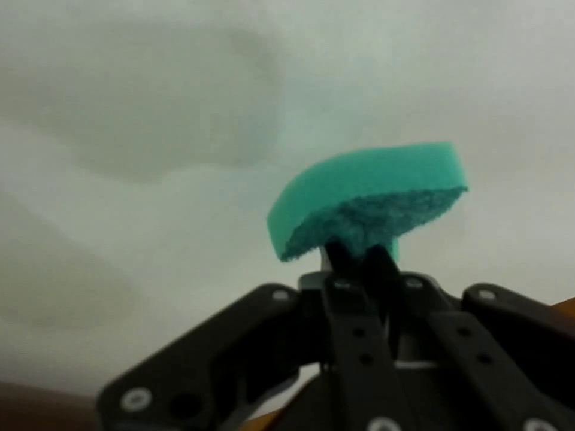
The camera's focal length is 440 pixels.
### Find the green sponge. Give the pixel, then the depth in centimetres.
(363, 194), 13.2 cm

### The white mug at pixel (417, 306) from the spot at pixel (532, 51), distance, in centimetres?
No white mug in view, so I can't say.

